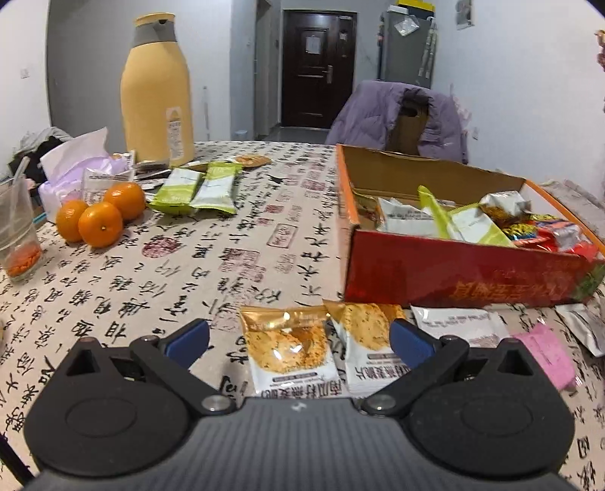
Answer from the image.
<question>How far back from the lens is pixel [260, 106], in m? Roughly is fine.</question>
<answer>3.4 m</answer>
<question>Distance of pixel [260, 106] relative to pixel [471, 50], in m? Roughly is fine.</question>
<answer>2.7 m</answer>
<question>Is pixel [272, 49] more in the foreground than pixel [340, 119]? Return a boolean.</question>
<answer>false</answer>
